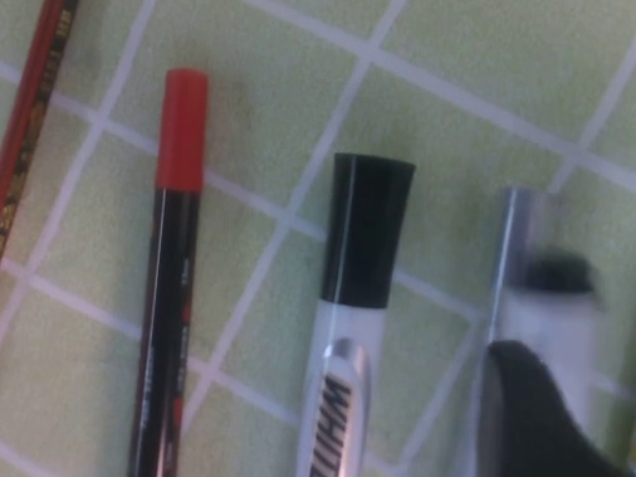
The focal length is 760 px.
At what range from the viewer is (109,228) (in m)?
0.174

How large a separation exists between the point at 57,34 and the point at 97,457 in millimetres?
97

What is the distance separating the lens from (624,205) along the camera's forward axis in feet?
0.533

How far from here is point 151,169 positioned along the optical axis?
17.3 cm

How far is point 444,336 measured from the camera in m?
0.168

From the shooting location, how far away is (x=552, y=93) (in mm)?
163

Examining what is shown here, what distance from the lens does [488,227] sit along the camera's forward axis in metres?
0.165

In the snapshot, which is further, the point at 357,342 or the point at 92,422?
the point at 92,422

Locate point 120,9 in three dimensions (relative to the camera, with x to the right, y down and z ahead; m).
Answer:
(-0.045, -0.052, 0.171)

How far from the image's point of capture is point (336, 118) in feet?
0.550

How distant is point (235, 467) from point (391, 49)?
10.0cm

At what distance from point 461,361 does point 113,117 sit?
96mm

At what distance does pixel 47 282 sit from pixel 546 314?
0.367ft

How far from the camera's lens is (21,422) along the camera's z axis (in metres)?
0.179

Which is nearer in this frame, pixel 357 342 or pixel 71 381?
pixel 357 342

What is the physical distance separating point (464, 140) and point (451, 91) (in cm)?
1.1

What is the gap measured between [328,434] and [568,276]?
0.060m

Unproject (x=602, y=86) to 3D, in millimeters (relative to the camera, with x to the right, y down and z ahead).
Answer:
(59, -32, 162)

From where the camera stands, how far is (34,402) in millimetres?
178

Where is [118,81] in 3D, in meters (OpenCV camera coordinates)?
(-0.045, -0.036, 0.173)
